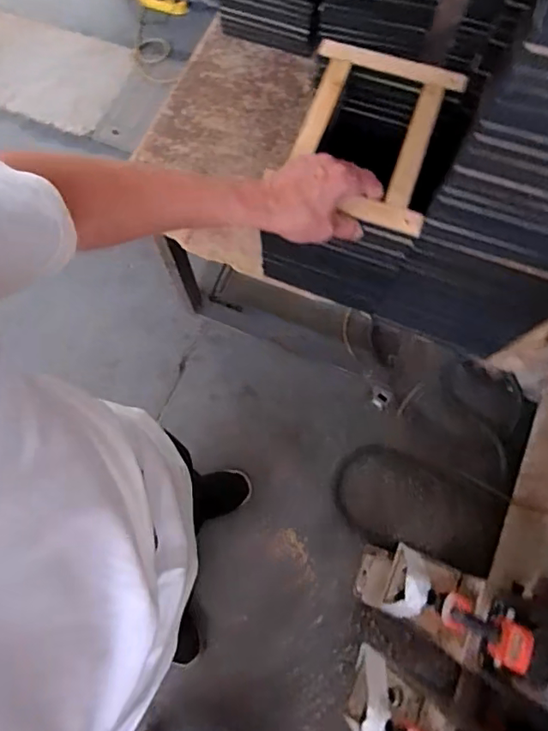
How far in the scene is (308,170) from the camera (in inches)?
19.49

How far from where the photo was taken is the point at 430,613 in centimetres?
113.0

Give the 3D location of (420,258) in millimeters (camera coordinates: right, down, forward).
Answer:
(166, -127, 595)

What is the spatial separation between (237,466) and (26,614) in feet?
4.079

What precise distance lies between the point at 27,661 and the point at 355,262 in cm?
51.6

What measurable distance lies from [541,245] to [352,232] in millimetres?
183

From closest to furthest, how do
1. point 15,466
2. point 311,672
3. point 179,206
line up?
point 15,466 → point 179,206 → point 311,672

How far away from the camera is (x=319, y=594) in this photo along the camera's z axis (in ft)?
4.827

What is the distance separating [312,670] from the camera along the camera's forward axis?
141.0 centimetres

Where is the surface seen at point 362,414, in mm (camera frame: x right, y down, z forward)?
(243, 125, 1518)

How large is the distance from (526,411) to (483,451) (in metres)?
0.179

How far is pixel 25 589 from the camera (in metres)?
0.271

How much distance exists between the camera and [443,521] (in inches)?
58.71

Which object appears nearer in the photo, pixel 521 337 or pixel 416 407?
pixel 521 337

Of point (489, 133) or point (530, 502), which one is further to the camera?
point (530, 502)

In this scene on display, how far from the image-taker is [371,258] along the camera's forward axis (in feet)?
2.041

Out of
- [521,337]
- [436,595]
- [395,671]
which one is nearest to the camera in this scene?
[521,337]

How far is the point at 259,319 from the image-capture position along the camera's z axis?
1.508 metres

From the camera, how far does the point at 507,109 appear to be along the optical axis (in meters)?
0.356

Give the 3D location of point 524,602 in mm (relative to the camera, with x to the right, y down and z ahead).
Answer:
(396, 368, 924)

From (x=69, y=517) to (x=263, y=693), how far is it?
129.1 centimetres

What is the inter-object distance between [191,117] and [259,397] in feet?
2.733

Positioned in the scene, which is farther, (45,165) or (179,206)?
(179,206)
